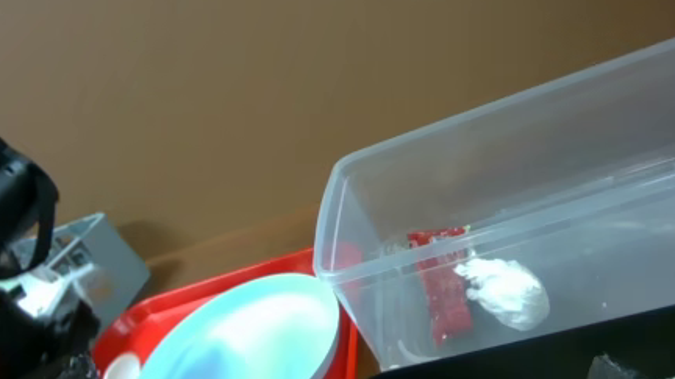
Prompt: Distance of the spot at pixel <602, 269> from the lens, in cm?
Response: 27.3 cm

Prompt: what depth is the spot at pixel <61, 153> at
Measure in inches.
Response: 25.8 in

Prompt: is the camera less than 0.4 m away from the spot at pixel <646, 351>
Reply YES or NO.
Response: YES

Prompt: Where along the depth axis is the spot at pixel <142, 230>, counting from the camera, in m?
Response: 0.696 m

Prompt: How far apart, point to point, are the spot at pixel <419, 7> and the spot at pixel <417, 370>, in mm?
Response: 395 mm

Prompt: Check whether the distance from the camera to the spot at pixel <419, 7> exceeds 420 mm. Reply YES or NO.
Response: YES

